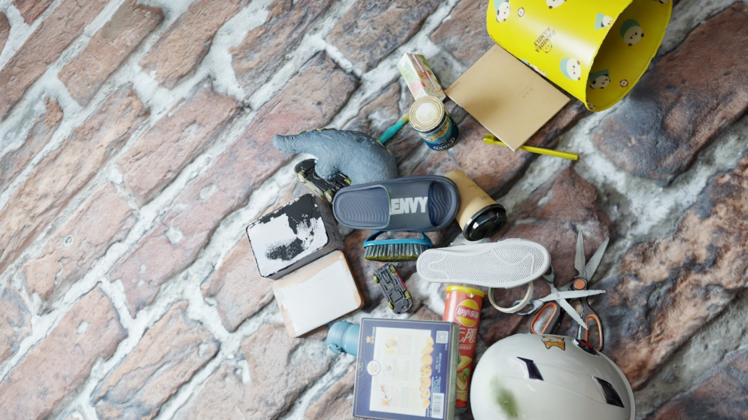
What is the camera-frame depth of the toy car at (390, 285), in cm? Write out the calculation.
Opposite edges: (381, 266), (406, 312)
Real span across the line of sight ≈ 10.3 cm
Apparent span = √((406 - 381)² + (312 - 266)²) = 52 px
Focal length ≈ 610 px
Depth = focal length · real span / apparent span = 610 · 10.3 / 52 = 120.8 cm
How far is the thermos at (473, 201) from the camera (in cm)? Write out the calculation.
Opposite edges: (458, 169), (489, 237)
Real span across the line of sight ≈ 14.3 cm
Apparent span = √((489 - 458)² + (237 - 169)²) = 75 px
Depth = focal length · real span / apparent span = 610 · 14.3 / 75 = 116.3 cm
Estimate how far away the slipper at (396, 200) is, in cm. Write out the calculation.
Opposite edges: (332, 203), (459, 203)
Real span across the line of sight ≈ 24.1 cm
Apparent span = 459 - 332 = 127 px
Depth = focal length · real span / apparent span = 610 · 24.1 / 127 = 115.8 cm
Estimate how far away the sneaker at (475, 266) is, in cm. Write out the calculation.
Opposite edges: (418, 274), (550, 257)
Real span across the line of sight ≈ 24.8 cm
Apparent span = √((550 - 418)² + (274 - 257)²) = 133 px
Depth = focal length · real span / apparent span = 610 · 24.8 / 133 = 113.7 cm
